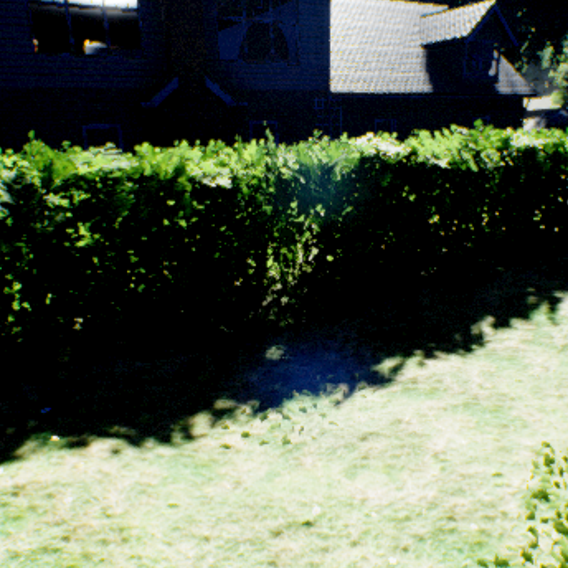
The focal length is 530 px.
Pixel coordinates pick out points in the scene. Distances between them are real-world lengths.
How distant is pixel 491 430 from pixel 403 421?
0.82m

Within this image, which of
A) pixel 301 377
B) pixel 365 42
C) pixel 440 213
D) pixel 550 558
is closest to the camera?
pixel 550 558

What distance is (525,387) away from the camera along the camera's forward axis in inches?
228

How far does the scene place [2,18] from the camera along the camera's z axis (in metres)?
13.5

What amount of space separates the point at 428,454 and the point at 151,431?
2.65 m

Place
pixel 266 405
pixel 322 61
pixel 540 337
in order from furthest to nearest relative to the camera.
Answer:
pixel 322 61, pixel 540 337, pixel 266 405

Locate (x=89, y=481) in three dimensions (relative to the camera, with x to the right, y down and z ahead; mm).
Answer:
(-1544, 1589, 4420)

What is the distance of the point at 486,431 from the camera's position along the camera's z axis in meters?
4.91

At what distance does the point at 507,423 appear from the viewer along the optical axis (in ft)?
16.6

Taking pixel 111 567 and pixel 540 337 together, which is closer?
pixel 111 567

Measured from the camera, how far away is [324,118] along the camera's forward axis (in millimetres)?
18235

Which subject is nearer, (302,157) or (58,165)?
(58,165)

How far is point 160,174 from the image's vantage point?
6.50 metres

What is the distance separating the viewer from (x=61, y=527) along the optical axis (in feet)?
12.9

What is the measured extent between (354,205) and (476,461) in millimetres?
4551

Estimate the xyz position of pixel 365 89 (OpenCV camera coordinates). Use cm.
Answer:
(299, -693, 1852)

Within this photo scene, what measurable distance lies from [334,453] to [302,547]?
1.16 meters

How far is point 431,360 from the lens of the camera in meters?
6.41

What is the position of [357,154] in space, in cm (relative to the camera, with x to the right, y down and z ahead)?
(111, -191, 764)

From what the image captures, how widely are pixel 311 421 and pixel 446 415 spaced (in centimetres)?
136

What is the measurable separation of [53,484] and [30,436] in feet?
2.66

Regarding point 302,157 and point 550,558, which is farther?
point 302,157

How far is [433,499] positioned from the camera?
4.10m
